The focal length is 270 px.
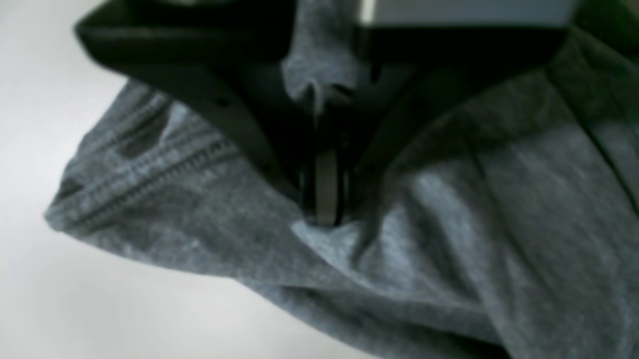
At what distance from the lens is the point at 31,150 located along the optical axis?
0.168 meters

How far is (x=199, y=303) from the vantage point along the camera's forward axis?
16.6 centimetres

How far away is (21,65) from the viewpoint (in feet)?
0.536

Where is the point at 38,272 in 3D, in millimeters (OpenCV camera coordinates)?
(-185, 62, 175)

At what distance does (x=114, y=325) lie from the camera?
173 millimetres

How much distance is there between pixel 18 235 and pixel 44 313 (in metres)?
0.056

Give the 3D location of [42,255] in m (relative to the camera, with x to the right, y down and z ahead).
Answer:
(-0.180, 0.049, 0.174)

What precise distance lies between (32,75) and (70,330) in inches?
6.56

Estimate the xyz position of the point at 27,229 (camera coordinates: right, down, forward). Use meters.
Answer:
(-0.190, 0.033, 0.173)

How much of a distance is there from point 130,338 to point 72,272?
5.6 centimetres

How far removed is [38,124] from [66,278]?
9.9 cm

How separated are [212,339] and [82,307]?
0.089 meters

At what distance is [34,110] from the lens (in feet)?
0.543

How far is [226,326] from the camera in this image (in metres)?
0.167

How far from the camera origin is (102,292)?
0.564 ft

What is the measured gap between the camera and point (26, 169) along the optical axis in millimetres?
169

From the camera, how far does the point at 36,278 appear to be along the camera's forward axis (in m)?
0.175

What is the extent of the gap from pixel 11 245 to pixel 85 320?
0.235 ft
